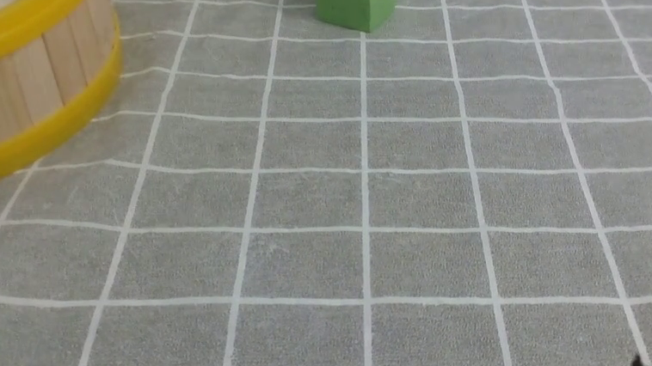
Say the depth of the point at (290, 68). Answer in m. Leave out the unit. 0.411
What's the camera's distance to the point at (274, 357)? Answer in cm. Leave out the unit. 26.3
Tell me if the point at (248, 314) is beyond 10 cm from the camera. Yes
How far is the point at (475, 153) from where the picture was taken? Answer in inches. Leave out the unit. 13.9
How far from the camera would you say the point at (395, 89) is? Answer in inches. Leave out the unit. 15.5
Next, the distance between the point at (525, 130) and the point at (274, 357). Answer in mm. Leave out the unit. 173
